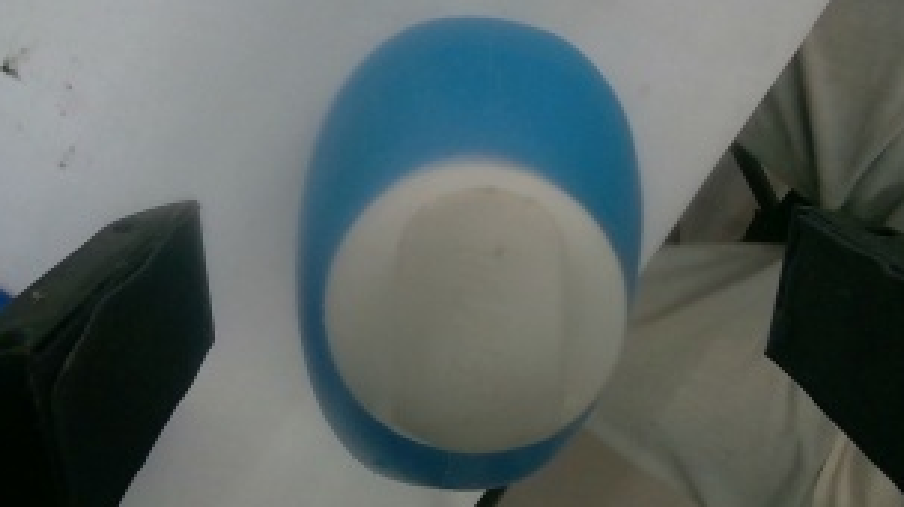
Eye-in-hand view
The white cap located at (472, 281) has a width of 1.3 inches.
The z-distance from the camera to the white cap located at (472, 281) is 2.6 inches.
